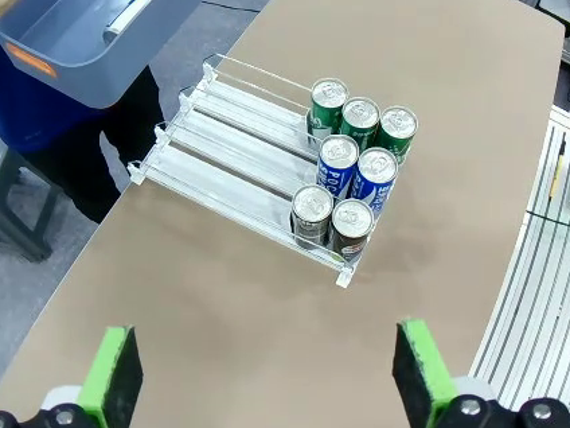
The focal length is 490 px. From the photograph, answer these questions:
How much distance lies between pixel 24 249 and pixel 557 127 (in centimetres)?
165.0

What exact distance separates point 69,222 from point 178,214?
3.713 ft

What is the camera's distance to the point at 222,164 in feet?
2.50

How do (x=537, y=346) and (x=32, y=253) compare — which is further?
(x=32, y=253)

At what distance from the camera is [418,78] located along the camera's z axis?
2.722 ft

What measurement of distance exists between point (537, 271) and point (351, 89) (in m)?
0.49

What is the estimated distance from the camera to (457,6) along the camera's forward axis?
2.971 feet

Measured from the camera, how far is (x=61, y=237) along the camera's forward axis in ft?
5.41

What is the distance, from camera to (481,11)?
903 millimetres

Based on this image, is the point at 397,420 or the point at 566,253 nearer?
the point at 397,420

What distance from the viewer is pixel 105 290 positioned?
2.257 feet

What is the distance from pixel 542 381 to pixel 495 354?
0.11m

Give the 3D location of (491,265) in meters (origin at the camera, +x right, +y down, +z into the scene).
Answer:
(0.318, 0.083, 0.701)

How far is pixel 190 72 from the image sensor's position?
6.468ft

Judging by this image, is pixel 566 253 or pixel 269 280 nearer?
pixel 269 280

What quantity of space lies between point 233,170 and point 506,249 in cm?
45.1

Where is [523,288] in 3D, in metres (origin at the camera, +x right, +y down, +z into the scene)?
(0.443, 0.144, 0.822)

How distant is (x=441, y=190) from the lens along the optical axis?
749mm

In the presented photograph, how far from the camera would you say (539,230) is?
0.87m

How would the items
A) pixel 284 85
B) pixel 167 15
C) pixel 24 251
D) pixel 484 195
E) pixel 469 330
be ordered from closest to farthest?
pixel 167 15
pixel 469 330
pixel 484 195
pixel 284 85
pixel 24 251

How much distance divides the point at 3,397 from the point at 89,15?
0.57m

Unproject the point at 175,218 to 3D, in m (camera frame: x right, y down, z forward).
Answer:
(-0.168, 0.008, 0.731)

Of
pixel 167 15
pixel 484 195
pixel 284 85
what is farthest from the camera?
pixel 284 85
